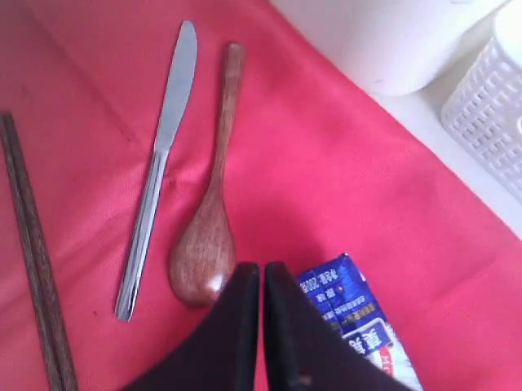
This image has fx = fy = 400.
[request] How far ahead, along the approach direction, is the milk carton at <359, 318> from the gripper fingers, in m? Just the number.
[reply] 0.052
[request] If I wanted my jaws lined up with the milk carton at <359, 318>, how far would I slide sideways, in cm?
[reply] 4.8 to the right
